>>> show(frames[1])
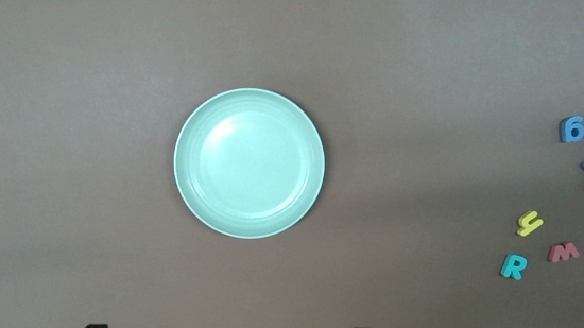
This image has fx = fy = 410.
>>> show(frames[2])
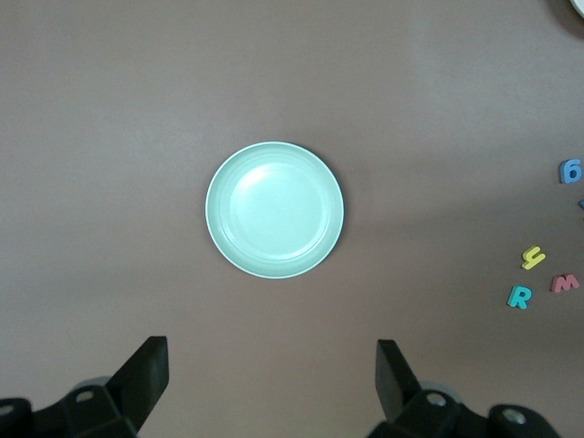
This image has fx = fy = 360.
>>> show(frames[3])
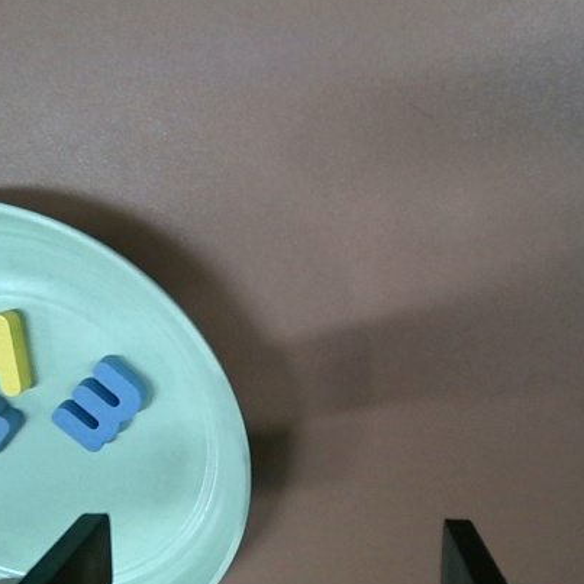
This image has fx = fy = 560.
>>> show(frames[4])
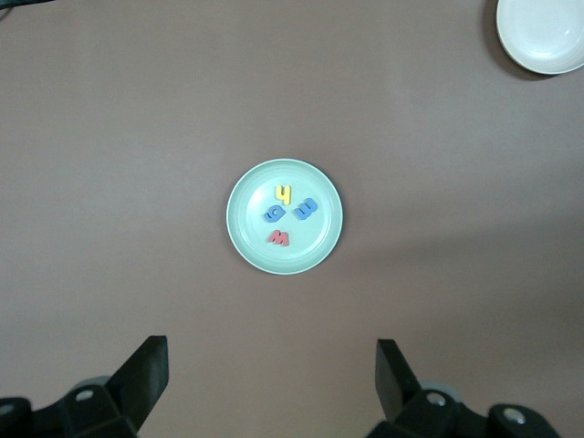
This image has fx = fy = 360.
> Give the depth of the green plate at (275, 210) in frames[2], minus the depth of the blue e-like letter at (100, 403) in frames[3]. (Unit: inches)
12.2
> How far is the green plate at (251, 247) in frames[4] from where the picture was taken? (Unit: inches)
24.8
